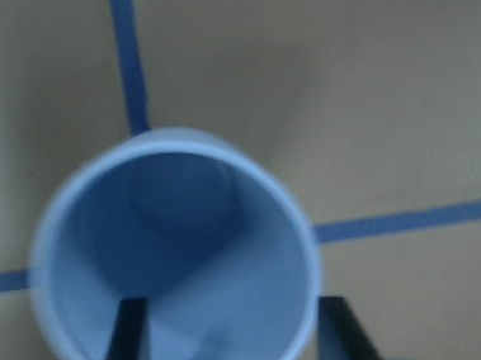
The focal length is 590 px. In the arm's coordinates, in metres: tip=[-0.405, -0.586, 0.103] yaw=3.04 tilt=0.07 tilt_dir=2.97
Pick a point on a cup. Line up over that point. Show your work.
Cup: pixel (173, 219)
Where the gripper would land: (197, 219)
Offset right in the picture: about -0.011 m
Offset up in the picture: about 0.000 m
Picture right, in the arm's axes = (cos(yaw), sin(yaw)) = (cos(3.04), sin(3.04)) = (-0.995, 0.101)
Picture up, in the arm's axes = (-sin(yaw), cos(yaw)) = (-0.101, -0.995)
Move = offset right * picture right + offset up * picture up = -0.011 * (-0.995, 0.101) + 0.000 * (-0.101, -0.995) = (0.011, -0.001) m
Goal = tip + move = (-0.405, -0.586) + (0.011, -0.001) = (-0.394, -0.587) m
Length of the move = sqrt(0.011^2 + (-0.001)^2) = 0.011 m
Lined up before moving (within 0.02 m)? 0.011 < 0.02, so yes
